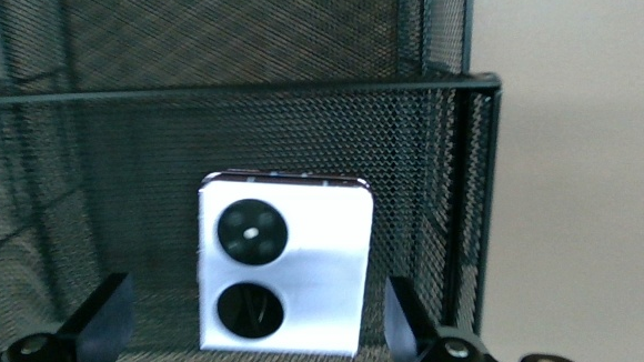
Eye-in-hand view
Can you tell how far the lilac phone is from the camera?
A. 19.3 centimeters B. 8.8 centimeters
A.
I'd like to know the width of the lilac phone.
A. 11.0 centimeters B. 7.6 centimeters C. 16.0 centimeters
B.
